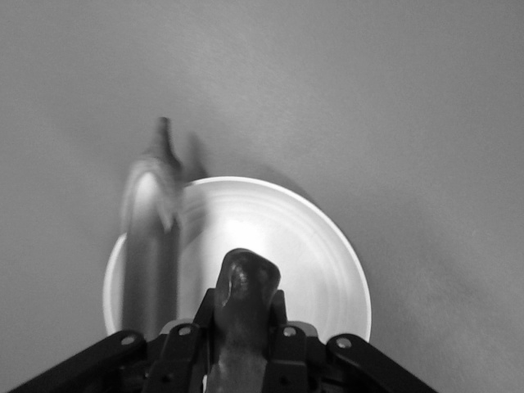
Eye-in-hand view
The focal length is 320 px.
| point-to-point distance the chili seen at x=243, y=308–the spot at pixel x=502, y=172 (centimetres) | 21.0 |
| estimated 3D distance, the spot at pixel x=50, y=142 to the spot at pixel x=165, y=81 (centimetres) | 11.2 |
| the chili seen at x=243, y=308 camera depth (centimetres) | 12.6 |
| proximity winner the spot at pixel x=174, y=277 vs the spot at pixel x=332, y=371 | spot at pixel x=332, y=371 |
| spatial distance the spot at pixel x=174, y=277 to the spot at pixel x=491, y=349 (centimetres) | 23.7 |
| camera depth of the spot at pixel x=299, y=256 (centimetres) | 23.9 |
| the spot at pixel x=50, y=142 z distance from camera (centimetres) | 26.3 |
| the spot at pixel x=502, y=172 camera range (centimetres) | 22.1 |
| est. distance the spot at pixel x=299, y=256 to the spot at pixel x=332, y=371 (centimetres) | 13.4 |
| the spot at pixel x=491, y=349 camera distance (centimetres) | 23.3 |
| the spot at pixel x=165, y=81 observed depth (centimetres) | 24.6 |
